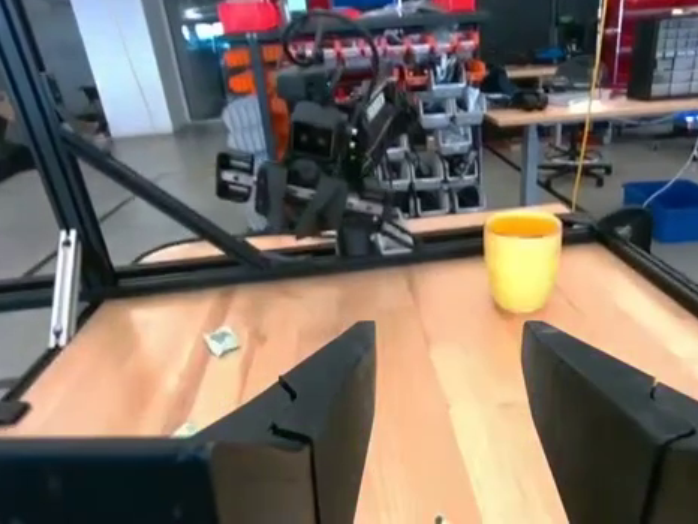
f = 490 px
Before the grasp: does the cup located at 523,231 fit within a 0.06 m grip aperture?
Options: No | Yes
No
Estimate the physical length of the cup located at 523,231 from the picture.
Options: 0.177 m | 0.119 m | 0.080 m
0.119 m
